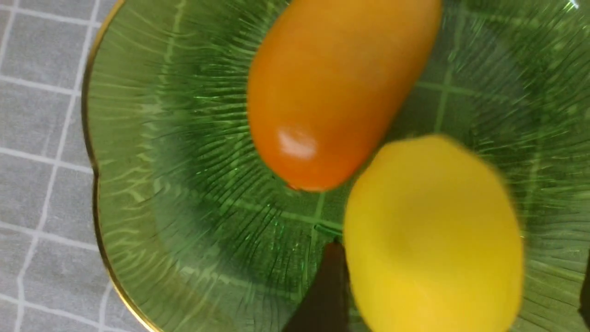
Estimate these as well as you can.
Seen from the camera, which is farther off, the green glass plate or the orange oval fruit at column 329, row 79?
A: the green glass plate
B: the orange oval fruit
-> A
